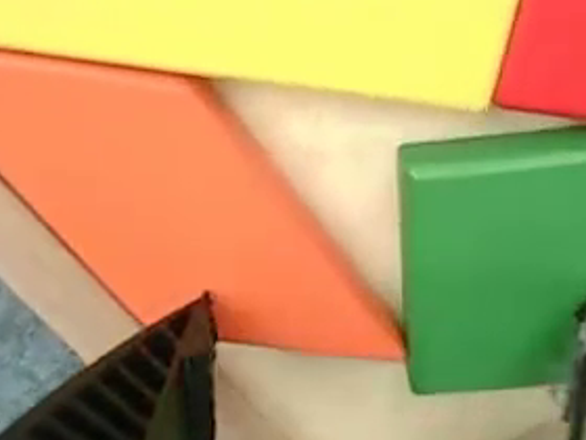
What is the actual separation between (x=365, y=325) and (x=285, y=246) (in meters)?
0.016

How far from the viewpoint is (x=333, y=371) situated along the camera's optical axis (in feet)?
0.442

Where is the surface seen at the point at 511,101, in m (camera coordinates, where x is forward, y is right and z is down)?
(0.107, 0.025, -0.013)

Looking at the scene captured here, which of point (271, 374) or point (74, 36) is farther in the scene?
point (271, 374)

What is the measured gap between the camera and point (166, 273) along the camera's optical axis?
0.118 m

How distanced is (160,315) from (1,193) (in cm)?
2.5

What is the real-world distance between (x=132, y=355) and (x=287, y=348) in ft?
0.075

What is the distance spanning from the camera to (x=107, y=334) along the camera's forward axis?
123mm

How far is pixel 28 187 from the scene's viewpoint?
112 millimetres

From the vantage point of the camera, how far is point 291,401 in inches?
5.39

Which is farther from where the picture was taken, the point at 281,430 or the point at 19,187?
the point at 281,430

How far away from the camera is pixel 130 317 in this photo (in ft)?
0.399

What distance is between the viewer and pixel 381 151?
118 mm

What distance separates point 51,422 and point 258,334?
0.104 feet

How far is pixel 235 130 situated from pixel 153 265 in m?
0.020

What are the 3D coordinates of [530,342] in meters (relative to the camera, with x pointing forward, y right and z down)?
(0.122, 0.030, 0.016)

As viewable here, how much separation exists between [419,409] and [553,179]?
0.044 metres

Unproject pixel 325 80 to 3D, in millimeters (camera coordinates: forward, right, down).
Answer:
(105, 4, -16)

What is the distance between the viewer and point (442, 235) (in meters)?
0.114

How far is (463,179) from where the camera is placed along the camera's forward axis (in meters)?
0.110
